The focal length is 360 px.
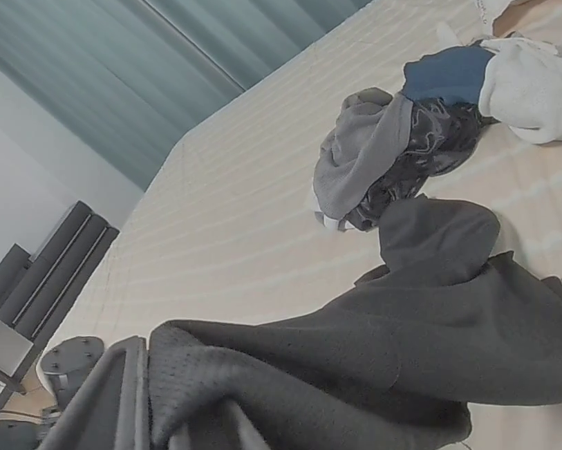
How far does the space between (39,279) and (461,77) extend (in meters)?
2.912

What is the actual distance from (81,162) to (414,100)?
294.4cm

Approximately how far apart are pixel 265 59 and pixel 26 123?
2.148 metres

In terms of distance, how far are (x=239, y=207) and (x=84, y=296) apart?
83.8cm

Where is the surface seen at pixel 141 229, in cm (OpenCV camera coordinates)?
(-56.0, 3.2, 140.3)

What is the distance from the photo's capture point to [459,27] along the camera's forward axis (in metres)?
0.718

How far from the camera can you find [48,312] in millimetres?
2421

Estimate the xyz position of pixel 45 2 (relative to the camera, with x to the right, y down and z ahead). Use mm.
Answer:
(-1425, -1430, 1657)

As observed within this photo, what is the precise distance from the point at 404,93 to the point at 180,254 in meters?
0.724

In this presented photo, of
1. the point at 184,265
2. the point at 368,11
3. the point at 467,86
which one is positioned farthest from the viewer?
the point at 368,11

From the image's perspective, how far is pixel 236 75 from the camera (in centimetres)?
195.8

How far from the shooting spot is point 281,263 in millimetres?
713

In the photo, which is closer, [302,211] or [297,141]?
[302,211]

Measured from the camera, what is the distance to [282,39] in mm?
1719

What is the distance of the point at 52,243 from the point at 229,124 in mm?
2009

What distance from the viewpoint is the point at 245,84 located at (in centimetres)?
199.9

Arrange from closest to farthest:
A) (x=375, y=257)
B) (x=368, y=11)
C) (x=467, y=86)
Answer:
(x=467, y=86) → (x=375, y=257) → (x=368, y=11)

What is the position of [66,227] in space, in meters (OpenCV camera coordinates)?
(-1.749, 0.072, 2.626)

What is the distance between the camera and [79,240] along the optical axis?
269.3 centimetres

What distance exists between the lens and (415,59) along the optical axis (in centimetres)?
78.9

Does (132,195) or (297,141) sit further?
(132,195)

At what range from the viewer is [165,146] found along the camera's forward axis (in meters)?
2.595
